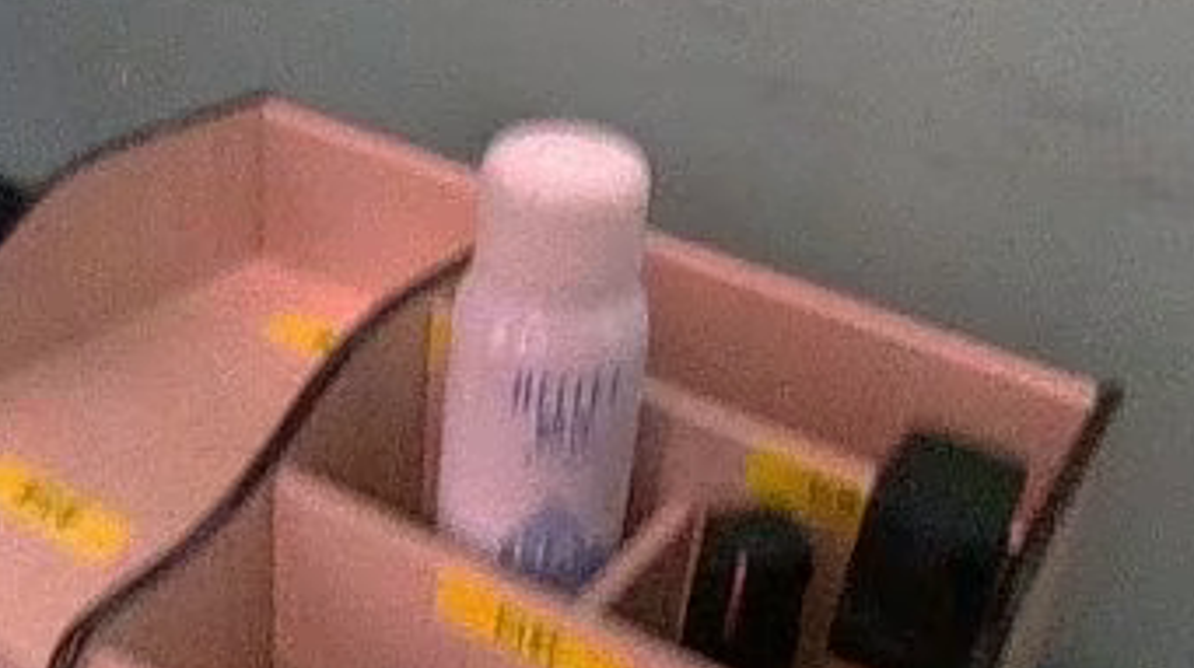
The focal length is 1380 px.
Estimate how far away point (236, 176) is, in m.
0.44
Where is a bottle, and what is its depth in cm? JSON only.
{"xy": [551, 313], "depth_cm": 28.4}
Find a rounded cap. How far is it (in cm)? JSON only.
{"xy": [558, 183], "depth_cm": 27.6}
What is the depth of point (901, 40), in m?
0.40
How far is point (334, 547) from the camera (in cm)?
31.7
